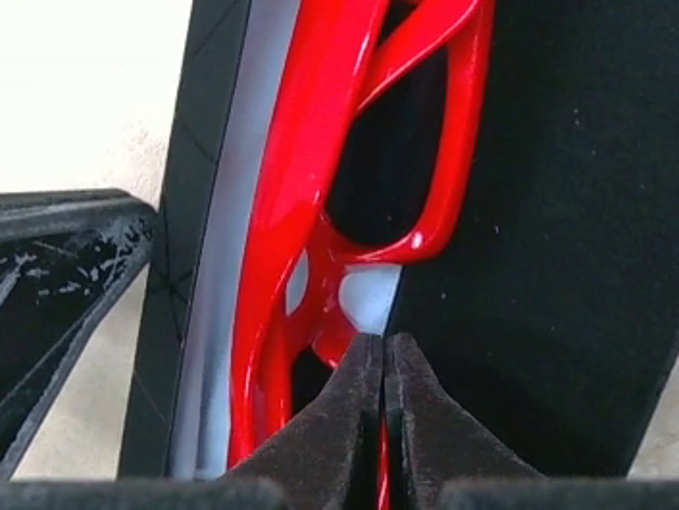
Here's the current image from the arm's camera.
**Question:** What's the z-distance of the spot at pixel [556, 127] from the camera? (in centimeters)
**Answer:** approximately 14.3 cm

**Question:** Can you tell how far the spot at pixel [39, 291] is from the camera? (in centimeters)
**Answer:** approximately 15.7 cm

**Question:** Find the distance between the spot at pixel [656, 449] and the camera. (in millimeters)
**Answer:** approximately 155 mm

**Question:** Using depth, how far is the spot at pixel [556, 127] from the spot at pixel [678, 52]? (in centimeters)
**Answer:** approximately 2.6 cm

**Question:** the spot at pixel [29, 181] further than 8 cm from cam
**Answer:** yep

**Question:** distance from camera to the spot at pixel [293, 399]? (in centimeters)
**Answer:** approximately 15.7 cm

